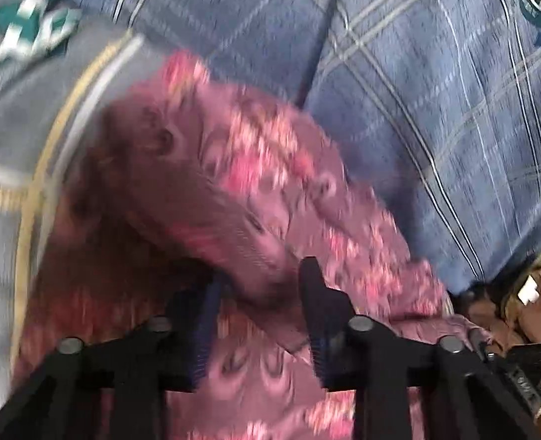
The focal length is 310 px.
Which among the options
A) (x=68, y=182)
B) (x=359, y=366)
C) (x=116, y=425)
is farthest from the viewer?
(x=68, y=182)

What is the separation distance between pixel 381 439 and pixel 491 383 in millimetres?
34

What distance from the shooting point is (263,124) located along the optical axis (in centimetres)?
16.3

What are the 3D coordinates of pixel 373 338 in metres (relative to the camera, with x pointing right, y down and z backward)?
(0.026, 0.031, -0.072)

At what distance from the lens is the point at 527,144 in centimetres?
22.7

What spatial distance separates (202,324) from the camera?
84mm

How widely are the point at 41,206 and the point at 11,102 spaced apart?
53 millimetres

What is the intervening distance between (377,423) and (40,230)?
0.456ft

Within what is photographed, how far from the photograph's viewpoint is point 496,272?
43.5 centimetres

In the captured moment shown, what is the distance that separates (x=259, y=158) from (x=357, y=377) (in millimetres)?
115

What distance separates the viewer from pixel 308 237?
178mm

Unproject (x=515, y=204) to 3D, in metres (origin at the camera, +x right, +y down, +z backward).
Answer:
(0.310, -0.010, -0.295)

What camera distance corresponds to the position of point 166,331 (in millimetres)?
76

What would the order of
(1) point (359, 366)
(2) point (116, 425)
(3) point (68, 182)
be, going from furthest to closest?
(3) point (68, 182) > (1) point (359, 366) > (2) point (116, 425)

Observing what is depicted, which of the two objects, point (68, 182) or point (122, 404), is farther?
point (68, 182)

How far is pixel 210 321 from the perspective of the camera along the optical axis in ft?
0.30

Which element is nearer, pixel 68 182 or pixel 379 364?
pixel 379 364

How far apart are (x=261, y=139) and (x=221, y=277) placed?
0.266 feet

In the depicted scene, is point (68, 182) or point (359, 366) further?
point (68, 182)

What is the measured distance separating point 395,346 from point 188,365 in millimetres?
52

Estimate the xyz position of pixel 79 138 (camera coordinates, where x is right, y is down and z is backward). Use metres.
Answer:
(-0.092, -0.037, -0.123)

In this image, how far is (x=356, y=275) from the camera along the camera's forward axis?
212mm

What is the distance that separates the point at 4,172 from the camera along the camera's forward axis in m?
0.09
